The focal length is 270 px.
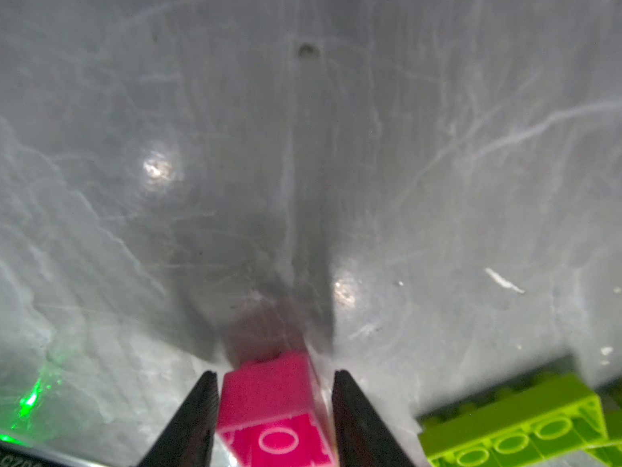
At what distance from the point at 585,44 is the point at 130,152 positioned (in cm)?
10.9

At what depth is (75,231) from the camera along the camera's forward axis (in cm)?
6.9

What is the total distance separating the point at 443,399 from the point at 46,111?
16.3cm

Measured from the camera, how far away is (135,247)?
0.074 m

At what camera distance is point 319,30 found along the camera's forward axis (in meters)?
0.059

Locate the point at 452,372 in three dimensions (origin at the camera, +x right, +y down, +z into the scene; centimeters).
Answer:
(5.5, 5.1, 11.3)

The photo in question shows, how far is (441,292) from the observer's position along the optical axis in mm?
95

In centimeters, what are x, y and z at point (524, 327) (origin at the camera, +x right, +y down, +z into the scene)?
(7.6, 3.2, 10.7)

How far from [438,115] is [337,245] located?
0.040 metres

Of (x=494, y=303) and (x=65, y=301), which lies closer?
(x=65, y=301)

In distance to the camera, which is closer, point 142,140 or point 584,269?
point 142,140

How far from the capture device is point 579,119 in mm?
76

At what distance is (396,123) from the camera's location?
7.0cm

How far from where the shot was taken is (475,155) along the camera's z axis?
0.251ft

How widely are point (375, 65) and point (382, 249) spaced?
4.6 centimetres

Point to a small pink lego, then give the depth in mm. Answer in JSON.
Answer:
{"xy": [273, 406], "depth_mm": 80}

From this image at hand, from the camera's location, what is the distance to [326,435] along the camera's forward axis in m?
0.088
